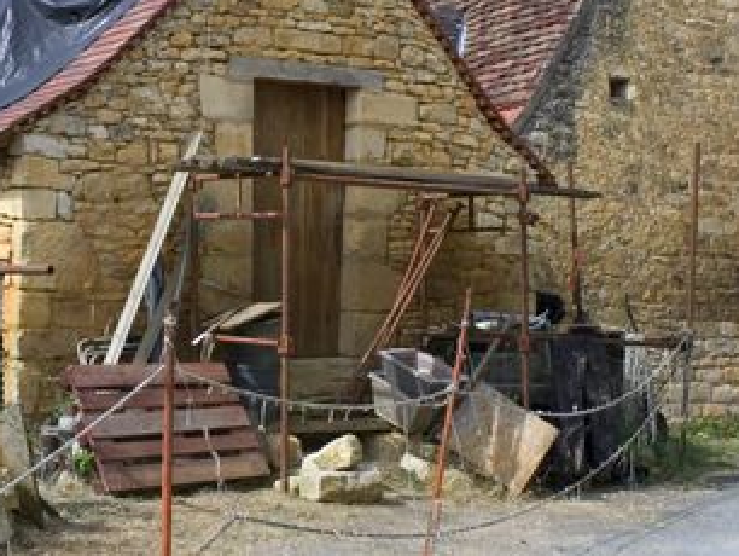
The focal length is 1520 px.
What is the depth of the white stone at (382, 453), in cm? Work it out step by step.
Edges: (362, 441), (409, 441)
Real size ≈ 34.2 cm
Size in pixels = 409 − 362 = 47 px
Depth = focal length × real size ÷ size in pixels = 1520 × 34.2 ÷ 47 = 1106.0 cm
